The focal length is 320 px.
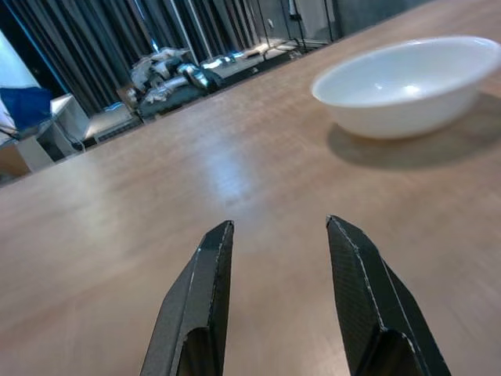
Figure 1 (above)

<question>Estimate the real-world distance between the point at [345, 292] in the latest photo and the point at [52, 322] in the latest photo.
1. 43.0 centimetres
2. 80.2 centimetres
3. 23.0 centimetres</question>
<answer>3. 23.0 centimetres</answer>
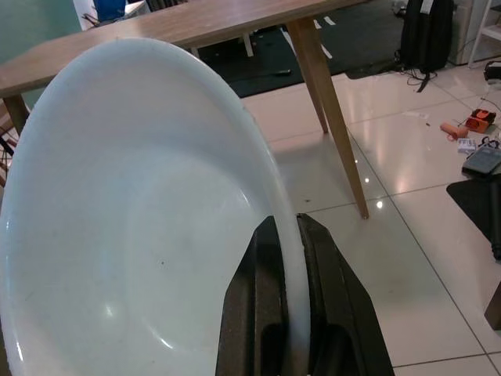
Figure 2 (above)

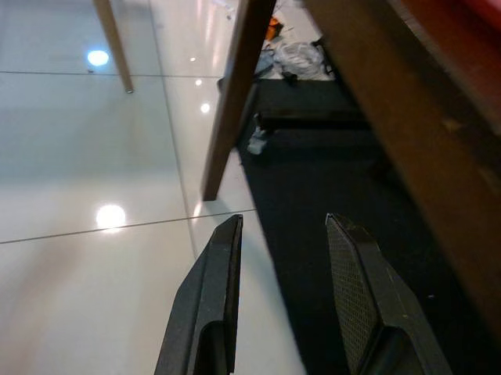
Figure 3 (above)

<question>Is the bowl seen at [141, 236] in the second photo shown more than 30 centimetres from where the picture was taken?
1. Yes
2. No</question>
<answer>2. No</answer>
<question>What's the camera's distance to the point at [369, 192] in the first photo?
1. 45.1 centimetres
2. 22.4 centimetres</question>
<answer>2. 22.4 centimetres</answer>
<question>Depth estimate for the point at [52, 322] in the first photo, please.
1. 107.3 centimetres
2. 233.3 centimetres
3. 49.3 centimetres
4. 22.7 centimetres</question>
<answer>4. 22.7 centimetres</answer>
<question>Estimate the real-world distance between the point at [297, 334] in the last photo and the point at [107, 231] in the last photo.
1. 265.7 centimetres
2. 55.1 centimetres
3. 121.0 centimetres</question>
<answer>2. 55.1 centimetres</answer>
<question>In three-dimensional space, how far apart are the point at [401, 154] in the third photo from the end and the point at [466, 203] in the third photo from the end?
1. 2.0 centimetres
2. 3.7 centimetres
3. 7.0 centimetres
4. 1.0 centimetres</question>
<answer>3. 7.0 centimetres</answer>
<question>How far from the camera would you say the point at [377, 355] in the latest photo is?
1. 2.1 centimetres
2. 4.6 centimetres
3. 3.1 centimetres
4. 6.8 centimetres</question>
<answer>4. 6.8 centimetres</answer>
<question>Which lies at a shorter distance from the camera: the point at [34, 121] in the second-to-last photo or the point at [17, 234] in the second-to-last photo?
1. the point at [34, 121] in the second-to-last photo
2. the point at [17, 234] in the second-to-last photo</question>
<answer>1. the point at [34, 121] in the second-to-last photo</answer>
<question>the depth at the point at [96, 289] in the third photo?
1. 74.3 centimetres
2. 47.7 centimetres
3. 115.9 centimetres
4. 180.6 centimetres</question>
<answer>1. 74.3 centimetres</answer>
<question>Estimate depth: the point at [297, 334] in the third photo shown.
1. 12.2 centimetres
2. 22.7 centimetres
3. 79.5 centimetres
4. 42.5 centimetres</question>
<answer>3. 79.5 centimetres</answer>
